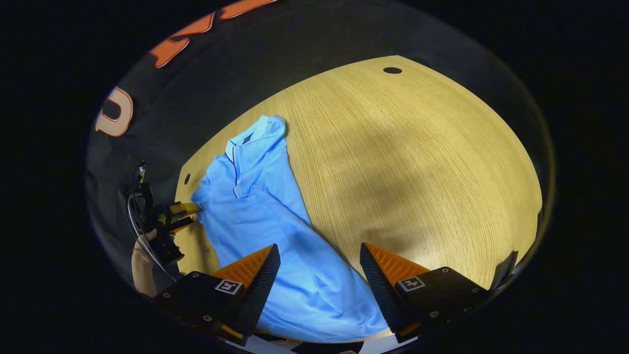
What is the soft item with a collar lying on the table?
A polo shirt.

distance from camera to the shirt near (265,212)? No need to be exact. Answer in a sentence.
The depth of the shirt near (265,212) is 24 cm.

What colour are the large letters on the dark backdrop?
Orange.

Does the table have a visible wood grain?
Yes, it does.

Looking at this photo, what's the depth of the collar near (255,133)? No need to be exact. Answer in a sentence.
The collar near (255,133) has a depth from the camera of 36 cm.

